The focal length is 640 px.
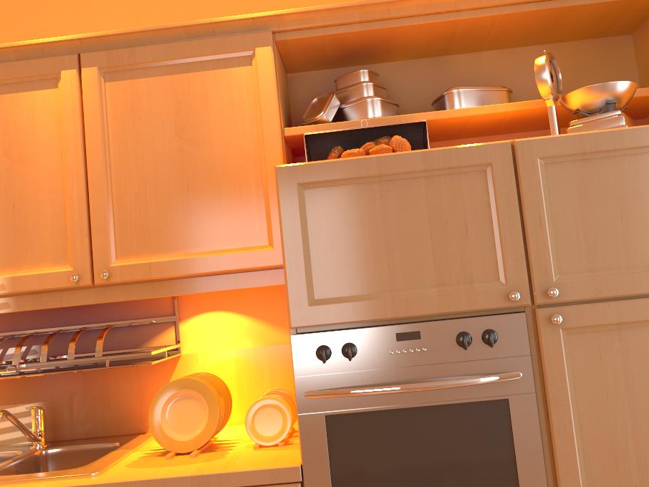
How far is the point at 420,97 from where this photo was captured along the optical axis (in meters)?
2.20

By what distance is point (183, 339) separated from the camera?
219 cm

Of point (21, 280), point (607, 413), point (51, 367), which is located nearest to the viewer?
point (607, 413)

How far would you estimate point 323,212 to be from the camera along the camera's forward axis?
1594mm

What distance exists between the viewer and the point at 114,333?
221 centimetres

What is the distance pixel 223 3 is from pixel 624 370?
1759mm

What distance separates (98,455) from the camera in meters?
2.03

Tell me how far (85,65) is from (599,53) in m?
1.69

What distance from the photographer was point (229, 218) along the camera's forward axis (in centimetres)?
188

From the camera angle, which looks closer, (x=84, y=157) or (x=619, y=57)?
(x=84, y=157)

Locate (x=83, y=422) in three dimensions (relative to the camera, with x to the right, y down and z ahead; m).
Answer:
(-0.82, 0.61, 2.19)

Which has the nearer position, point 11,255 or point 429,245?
point 429,245

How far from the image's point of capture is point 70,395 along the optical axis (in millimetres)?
2198

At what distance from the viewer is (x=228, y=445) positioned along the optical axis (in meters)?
1.84

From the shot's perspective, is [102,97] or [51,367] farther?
[51,367]

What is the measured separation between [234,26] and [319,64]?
0.36 m

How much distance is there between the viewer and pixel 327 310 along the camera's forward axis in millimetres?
1563

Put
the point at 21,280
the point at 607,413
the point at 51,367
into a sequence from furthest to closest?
the point at 51,367, the point at 21,280, the point at 607,413

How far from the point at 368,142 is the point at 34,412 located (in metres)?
1.37

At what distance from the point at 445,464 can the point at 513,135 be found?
1161 mm

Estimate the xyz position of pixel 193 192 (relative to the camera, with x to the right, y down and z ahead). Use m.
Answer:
(-0.39, -0.15, 1.90)

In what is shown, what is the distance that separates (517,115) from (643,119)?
535 mm

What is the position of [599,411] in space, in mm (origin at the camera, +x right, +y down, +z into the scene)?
(655, 401, 1510)
